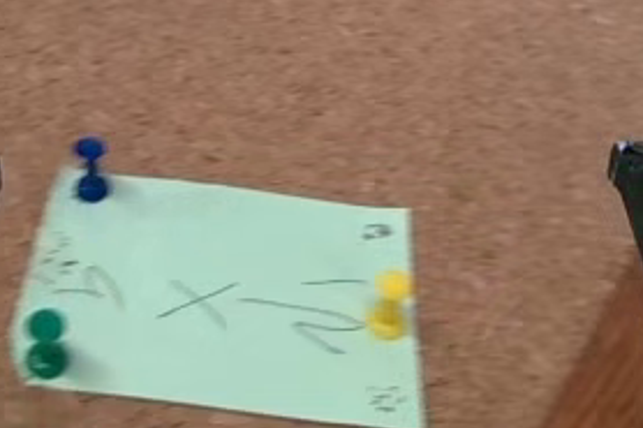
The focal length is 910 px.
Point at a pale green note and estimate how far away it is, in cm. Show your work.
Pixel: (227, 315)
Endpoints: (28, 272), (416, 322)
Span in pixels = sqrt((416 - 28)^2 + (322 - 272)^2) = 391 px
Actual span ≈ 7.5 cm
Distance = focal length * actual span / span in pixels = 910 * 7.5 / 391 = 17.5 cm
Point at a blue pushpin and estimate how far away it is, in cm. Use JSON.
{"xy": [89, 163], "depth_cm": 18.6}
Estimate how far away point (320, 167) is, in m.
0.202
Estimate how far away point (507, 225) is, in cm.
19.7
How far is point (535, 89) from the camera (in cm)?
23.0
